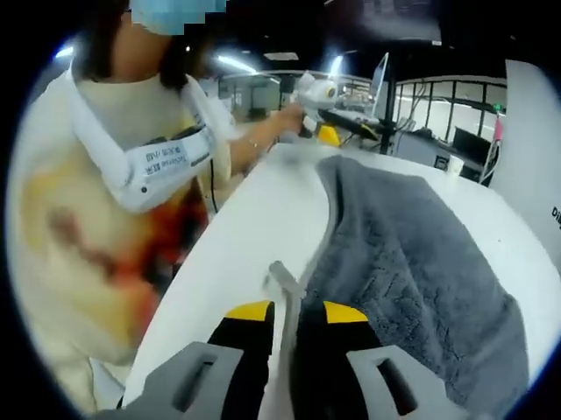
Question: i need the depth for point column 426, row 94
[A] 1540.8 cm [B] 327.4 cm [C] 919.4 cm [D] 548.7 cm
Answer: [B]

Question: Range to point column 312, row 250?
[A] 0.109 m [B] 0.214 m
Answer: [B]

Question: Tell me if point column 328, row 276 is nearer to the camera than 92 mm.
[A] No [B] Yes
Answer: [A]

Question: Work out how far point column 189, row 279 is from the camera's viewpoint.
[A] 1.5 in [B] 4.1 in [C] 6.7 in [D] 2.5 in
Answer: [C]

